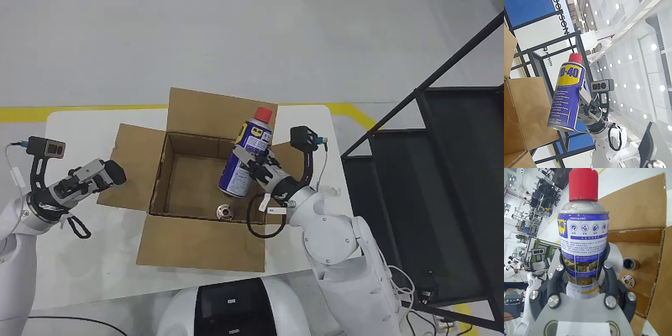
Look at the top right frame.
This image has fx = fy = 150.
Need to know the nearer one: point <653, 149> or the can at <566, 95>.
point <653, 149>
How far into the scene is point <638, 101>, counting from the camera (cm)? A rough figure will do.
657 centimeters
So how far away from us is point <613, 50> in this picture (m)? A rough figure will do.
7.36 meters
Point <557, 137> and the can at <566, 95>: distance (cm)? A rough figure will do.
23 centimeters
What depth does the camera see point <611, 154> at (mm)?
466 millimeters
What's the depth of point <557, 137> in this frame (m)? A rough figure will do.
0.50 meters
